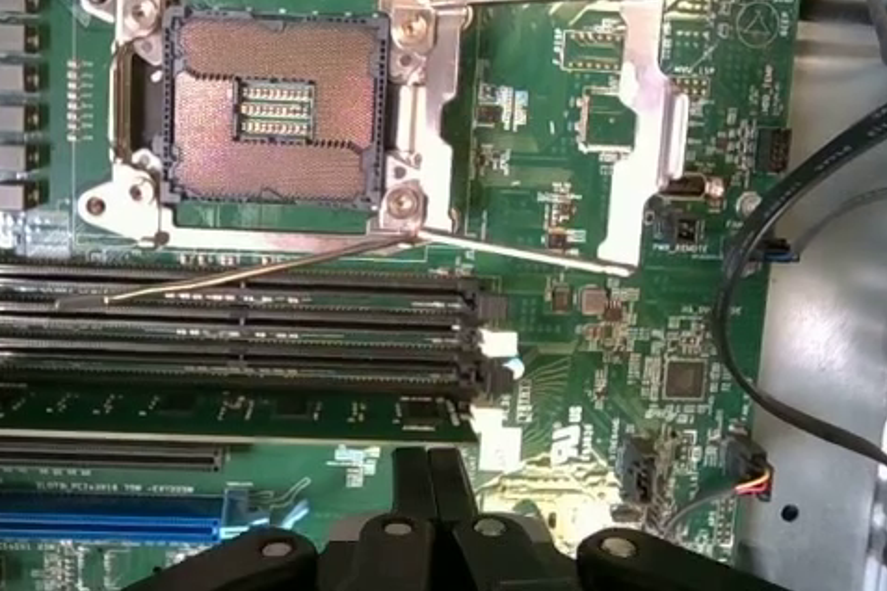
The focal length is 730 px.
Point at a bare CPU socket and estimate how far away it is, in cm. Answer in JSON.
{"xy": [266, 108], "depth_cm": 19.7}
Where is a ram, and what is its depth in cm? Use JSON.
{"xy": [207, 407], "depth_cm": 18.9}
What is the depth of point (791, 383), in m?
0.231
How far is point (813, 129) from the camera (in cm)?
21.7
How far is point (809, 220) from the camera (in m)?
0.222
